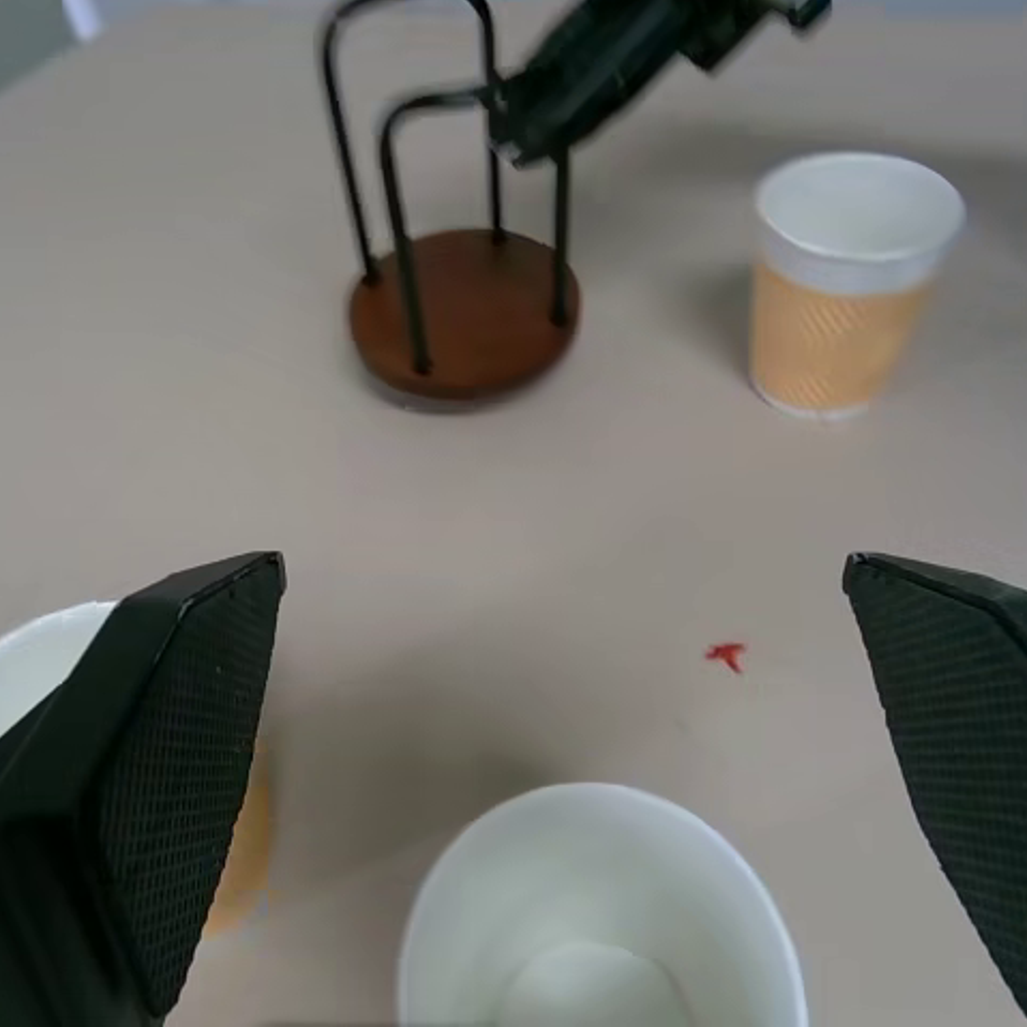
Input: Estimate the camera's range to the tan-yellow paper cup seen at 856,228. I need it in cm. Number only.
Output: 32.0
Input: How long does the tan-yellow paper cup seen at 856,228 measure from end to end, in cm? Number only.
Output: 10.0
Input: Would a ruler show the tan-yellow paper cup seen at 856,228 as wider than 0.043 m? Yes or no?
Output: yes
